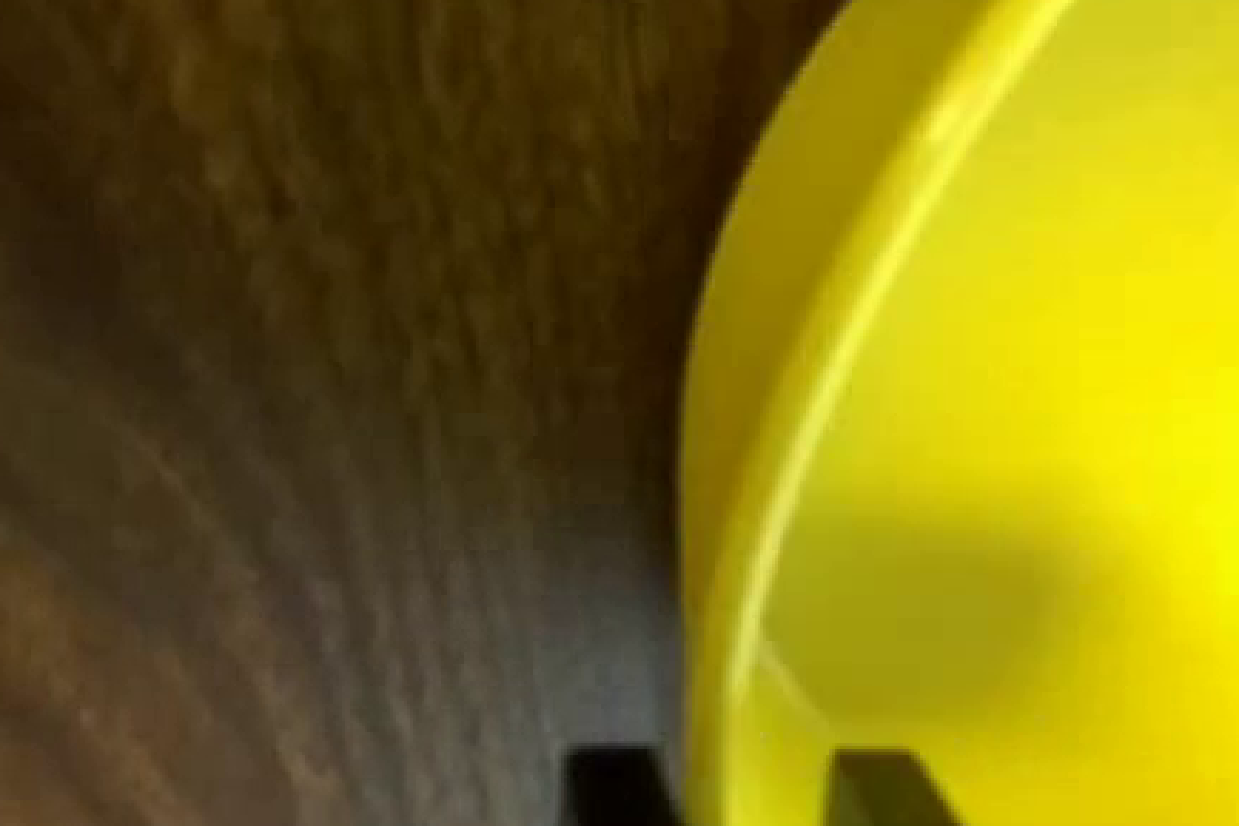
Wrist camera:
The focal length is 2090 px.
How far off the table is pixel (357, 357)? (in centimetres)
0.0 cm
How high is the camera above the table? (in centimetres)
17.5 cm
